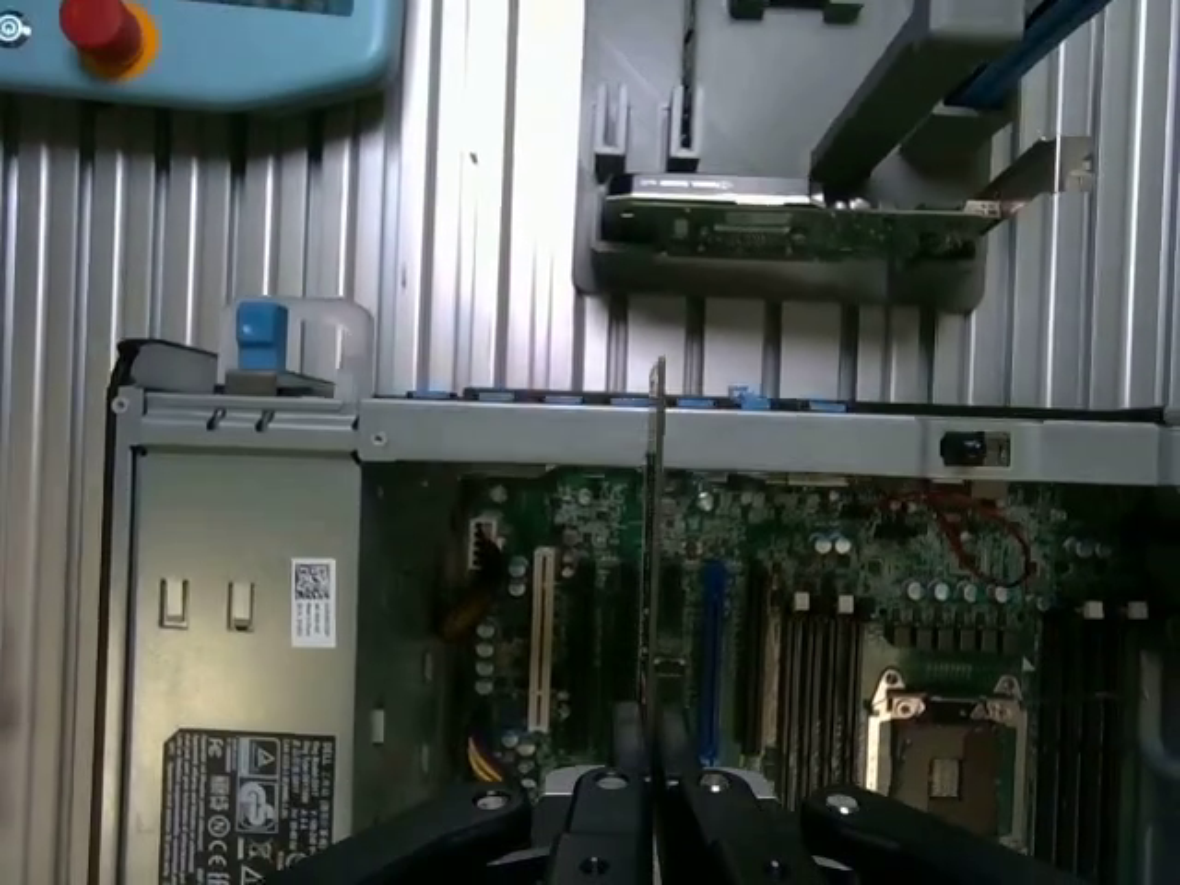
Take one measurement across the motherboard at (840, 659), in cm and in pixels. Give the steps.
True span ≈ 31.9 cm
Edge pixels: (459, 646), (1117, 670)
Apparent span = √((1117 - 459)² + (670 - 646)²) = 658 px
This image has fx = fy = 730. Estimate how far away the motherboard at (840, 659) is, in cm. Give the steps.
Distance from the camera = focal length · true span / apparent span = 730 · 31.9 / 658 = 35.4 cm
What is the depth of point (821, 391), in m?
0.373
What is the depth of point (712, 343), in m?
0.374
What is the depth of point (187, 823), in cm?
20.8
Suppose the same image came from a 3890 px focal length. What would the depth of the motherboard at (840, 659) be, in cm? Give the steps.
Distance from the camera = focal length · true span / apparent span = 3890 · 31.9 / 658 = 188.6 cm
